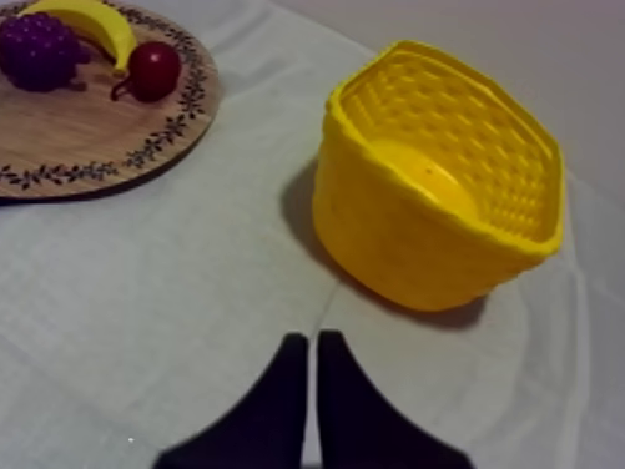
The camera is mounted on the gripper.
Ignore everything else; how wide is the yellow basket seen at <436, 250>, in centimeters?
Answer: 16.5 centimeters
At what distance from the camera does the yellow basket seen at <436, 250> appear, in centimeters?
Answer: 28.2 centimeters
